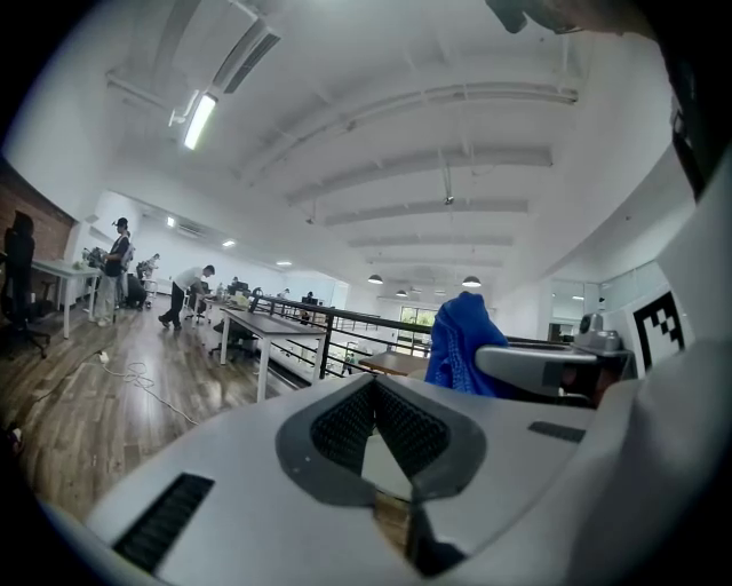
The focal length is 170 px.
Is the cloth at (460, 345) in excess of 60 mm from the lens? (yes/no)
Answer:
Yes.
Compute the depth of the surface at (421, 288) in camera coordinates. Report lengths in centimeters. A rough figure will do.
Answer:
It's 637 cm away.
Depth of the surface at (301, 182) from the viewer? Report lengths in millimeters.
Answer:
It's 3174 mm away.
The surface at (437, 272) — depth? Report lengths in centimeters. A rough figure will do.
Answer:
Looks like 616 cm.
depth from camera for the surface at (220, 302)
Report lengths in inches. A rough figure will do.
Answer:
It's roughly 92 in from the lens.
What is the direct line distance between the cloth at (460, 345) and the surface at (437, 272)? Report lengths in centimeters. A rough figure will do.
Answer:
About 651 cm, straight-line.
